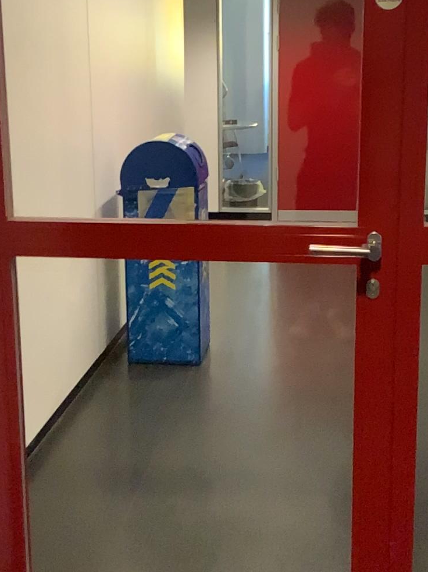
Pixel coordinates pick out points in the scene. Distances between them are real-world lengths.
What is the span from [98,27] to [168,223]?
226 centimetres

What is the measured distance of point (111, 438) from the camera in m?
3.71

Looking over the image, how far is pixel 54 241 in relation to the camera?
225 cm

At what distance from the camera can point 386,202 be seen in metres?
2.12

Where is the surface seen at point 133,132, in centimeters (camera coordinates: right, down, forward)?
(-43, -82, 493)

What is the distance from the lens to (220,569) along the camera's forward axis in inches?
107

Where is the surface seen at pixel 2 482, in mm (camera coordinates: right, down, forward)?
(-554, 512, 2458)

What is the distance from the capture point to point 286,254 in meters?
2.16

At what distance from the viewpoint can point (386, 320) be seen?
2192 millimetres

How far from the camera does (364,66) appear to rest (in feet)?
6.86

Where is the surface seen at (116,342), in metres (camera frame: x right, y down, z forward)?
(-0.50, 0.28, 4.72)

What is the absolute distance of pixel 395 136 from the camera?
6.82 feet

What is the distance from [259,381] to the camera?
4.29 meters
